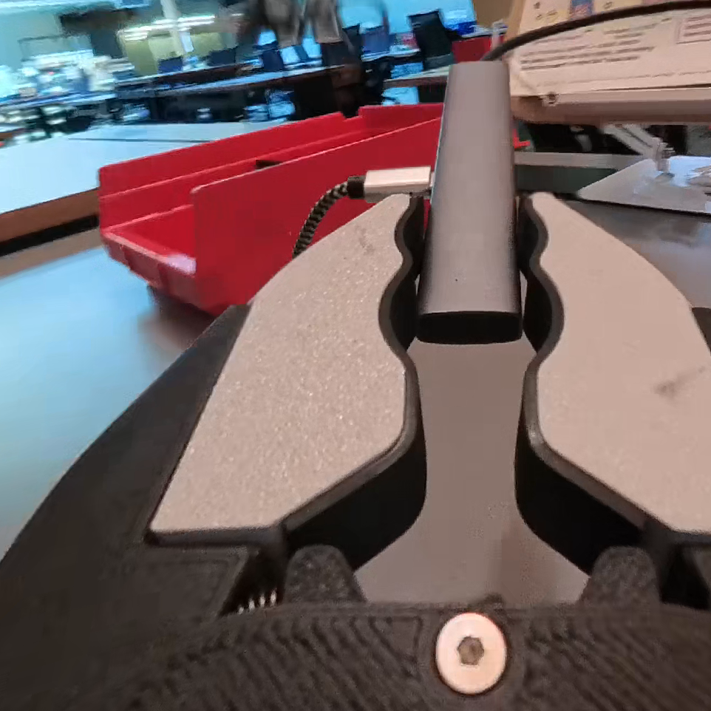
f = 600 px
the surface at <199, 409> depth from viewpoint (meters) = 0.085
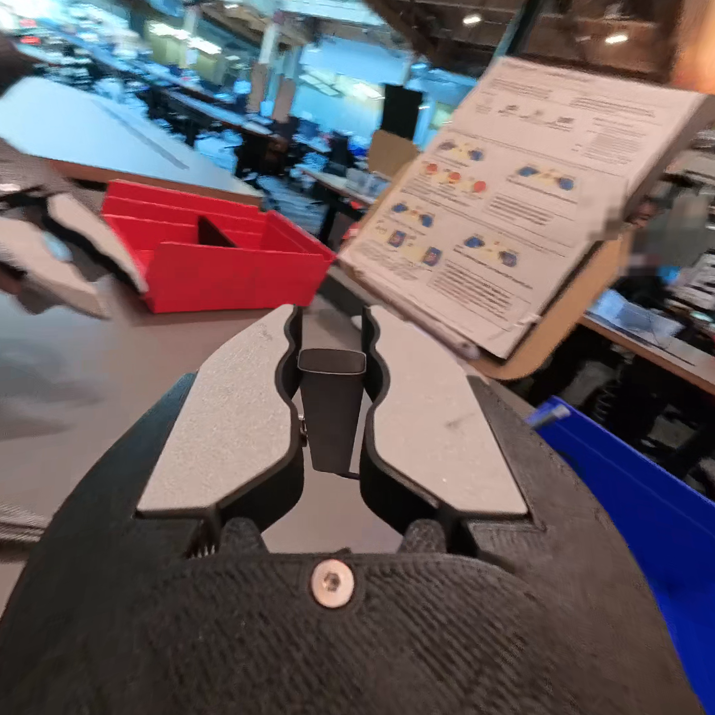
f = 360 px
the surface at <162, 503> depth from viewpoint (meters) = 0.064
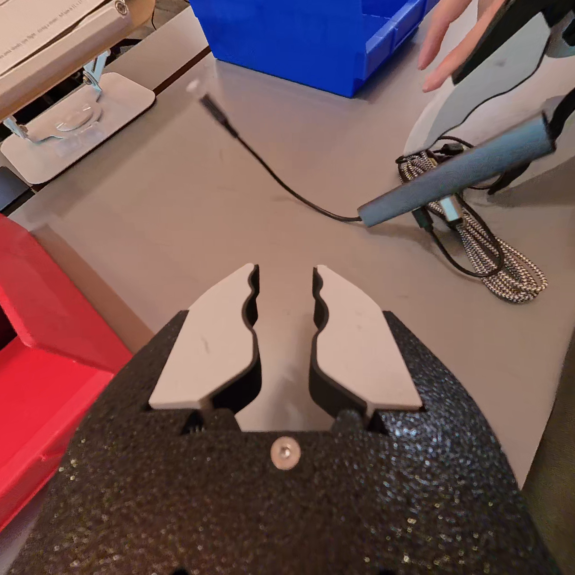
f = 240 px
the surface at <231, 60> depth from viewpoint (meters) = 0.383
